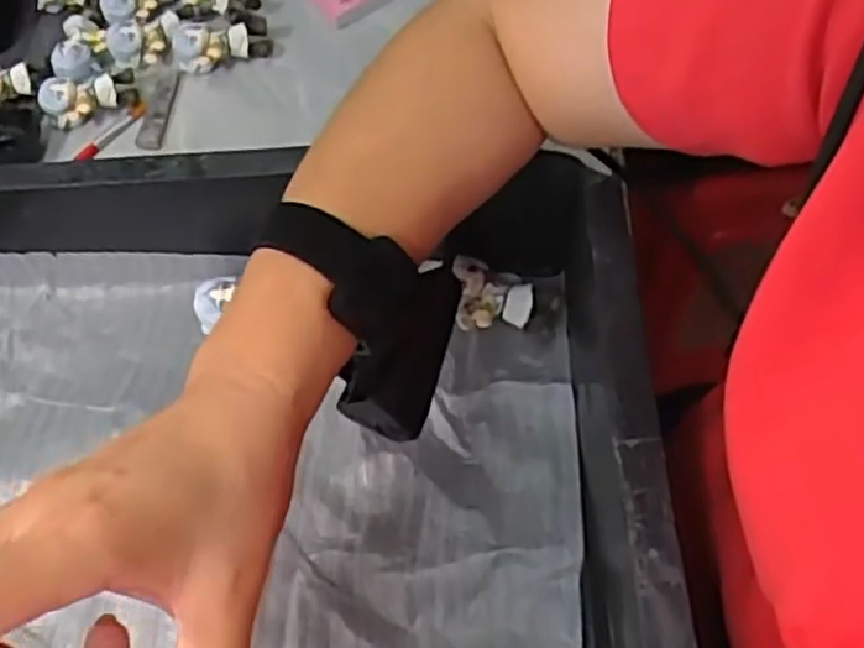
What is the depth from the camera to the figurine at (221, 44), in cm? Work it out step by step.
Edge pixels: (170, 48), (273, 48)
Actual size across the view ≈ 6.9 cm
Apparent size = 273 - 170 = 103 px
Focal length ≈ 850 px
Distance = focal length * actual size / apparent size = 850 * 6.9 / 103 = 56.9 cm
